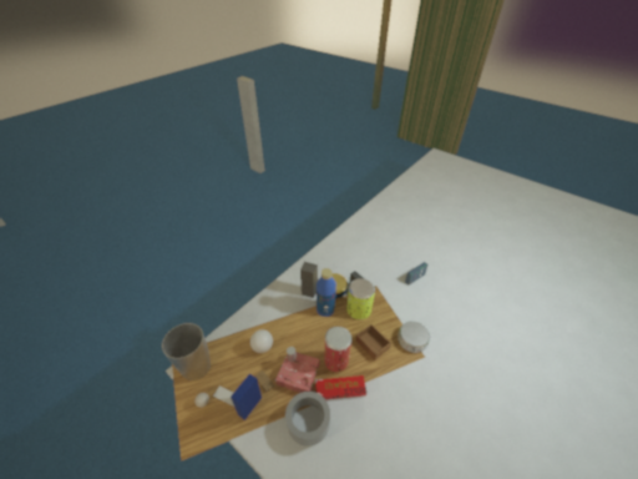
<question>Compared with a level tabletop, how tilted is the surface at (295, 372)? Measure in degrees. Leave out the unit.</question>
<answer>1</answer>
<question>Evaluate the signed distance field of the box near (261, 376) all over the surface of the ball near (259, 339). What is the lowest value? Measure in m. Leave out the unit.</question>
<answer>0.044</answer>
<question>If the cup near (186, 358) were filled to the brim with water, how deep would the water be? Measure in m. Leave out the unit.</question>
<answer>0.129</answer>
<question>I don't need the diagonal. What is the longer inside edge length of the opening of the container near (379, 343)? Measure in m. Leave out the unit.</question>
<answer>0.073</answer>
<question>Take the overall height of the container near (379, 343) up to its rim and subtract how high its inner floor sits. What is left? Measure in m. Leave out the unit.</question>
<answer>0.027</answer>
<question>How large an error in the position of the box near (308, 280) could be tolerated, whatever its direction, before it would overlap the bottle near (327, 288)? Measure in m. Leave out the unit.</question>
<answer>0.028</answer>
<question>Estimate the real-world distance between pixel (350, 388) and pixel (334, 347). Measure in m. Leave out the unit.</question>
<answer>0.123</answer>
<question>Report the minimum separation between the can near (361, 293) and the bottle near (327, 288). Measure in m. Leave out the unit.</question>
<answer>0.038</answer>
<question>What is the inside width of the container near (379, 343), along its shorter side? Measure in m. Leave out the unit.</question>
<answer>0.053</answer>
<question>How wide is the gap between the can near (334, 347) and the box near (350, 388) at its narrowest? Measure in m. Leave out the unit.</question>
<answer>0.022</answer>
